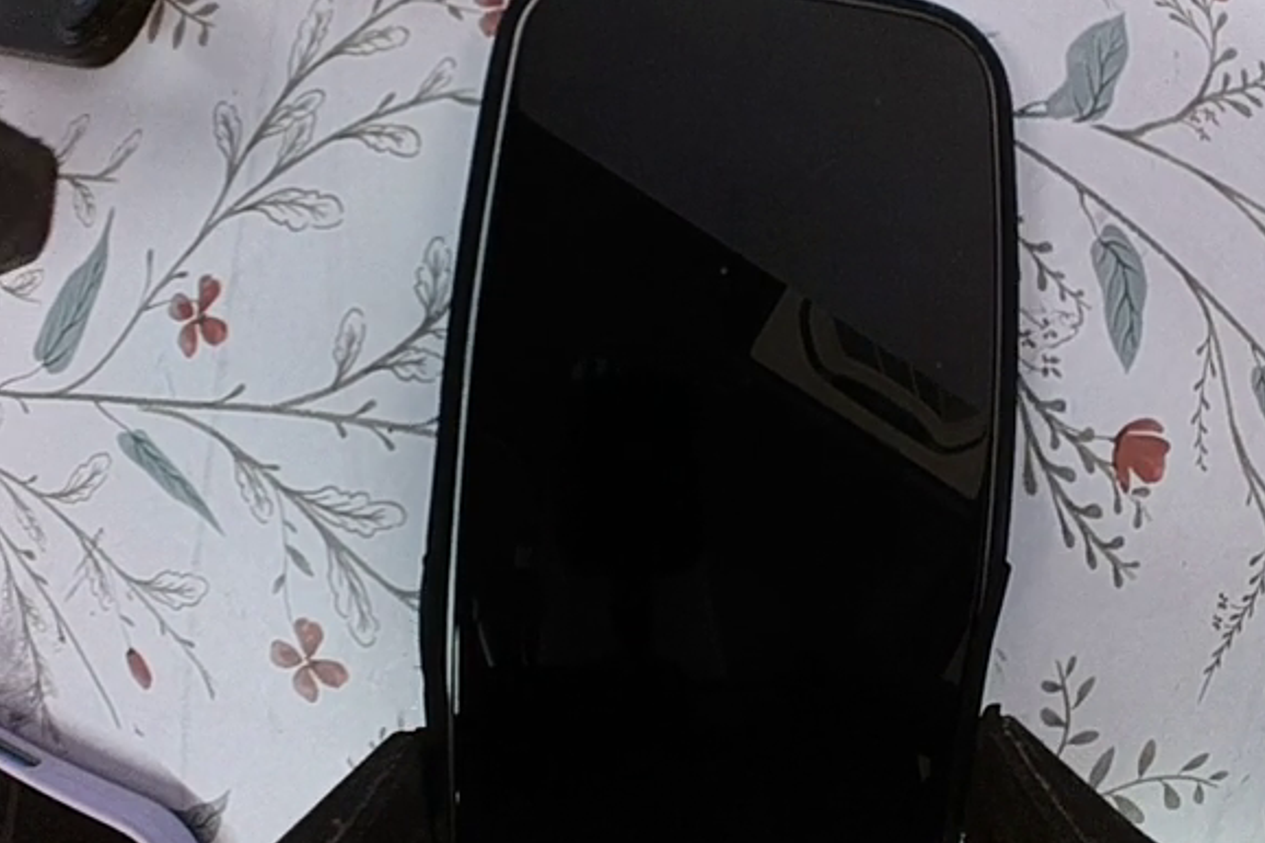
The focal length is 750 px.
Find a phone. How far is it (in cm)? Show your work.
Pixel: (716, 579)
Endpoints: (441, 430), (1010, 459)
Size in pixels = sqrt((1010 - 441)**2 + (459 - 430)**2) = 570 px
True size ~ 8.2 cm
Depth = focal length * true size / size in pixels = 750 * 8.2 / 570 = 10.8 cm
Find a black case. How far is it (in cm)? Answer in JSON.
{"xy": [443, 760], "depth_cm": 9.4}
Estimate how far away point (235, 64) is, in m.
0.11
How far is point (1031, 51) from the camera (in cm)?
11.0
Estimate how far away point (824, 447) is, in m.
0.10
